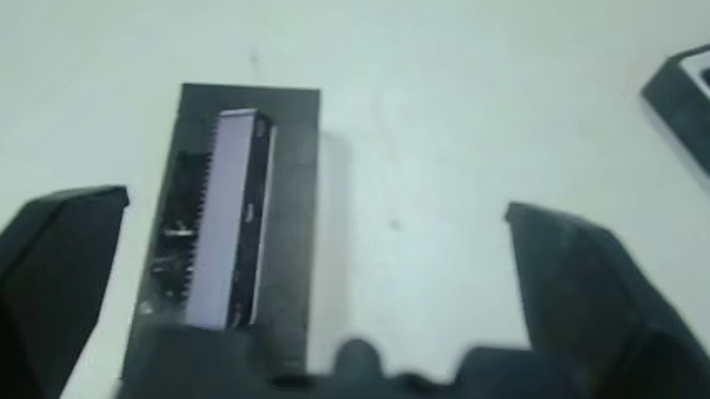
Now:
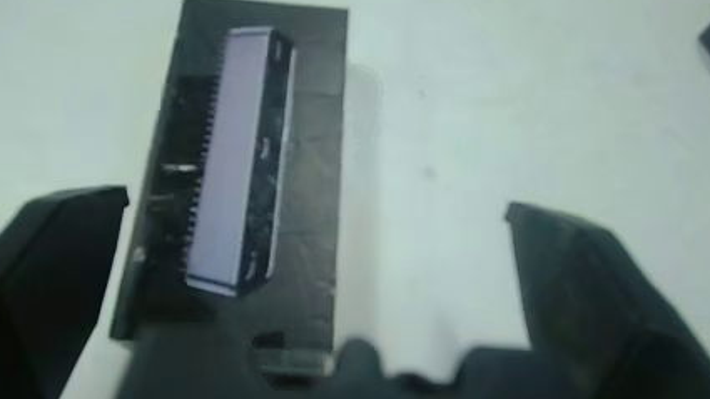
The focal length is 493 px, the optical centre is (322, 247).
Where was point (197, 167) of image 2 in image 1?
[193, 232]
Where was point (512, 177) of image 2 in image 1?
[469, 226]
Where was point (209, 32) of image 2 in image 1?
[203, 114]
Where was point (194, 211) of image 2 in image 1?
[190, 269]
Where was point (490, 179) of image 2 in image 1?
[450, 229]
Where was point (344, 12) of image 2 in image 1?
[318, 92]
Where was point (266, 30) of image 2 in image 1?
[251, 111]
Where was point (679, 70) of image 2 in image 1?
[620, 124]
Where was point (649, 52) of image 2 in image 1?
[592, 109]
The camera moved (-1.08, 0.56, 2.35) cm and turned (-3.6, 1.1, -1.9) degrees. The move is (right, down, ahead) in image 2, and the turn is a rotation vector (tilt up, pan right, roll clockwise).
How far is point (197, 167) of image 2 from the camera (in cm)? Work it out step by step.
In image 1: (193, 232)
Lens distortion: small
With the camera's turn undone = (193, 232) rotated by (3.6, -1.1, 1.9) degrees = (183, 196)
Shift in y = 196 − 167 = 29 px
Pixels from centre = 196 − 247 = -51 px
Depth = (focal length × move down − pixels from centre × move ahead) / shift = (493 × 0.56 − (-51) × 2.35) / 29 = (276.08 − (-119.85)) / 29 = 395.93 / 29 = 13.7 cm
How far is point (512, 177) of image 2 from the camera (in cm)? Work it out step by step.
In image 1: (469, 226)
Lens distortion: small
With the camera's turn undone = (469, 226) rotated by (3.6, -1.1, 1.9) degrees = (460, 200)
Shift in x = 460 − 512 = -52 px
Pixels from centre = 460 − 322 = 138 px
Depth = (focal length × move right − pixels from centre × move ahead) / shift = (493 × (-1.08) − 138 × 2.35) / (-52) = (-532.44 − 324.3) / (-52) = -856.74 / (-52) = 16.5 cm
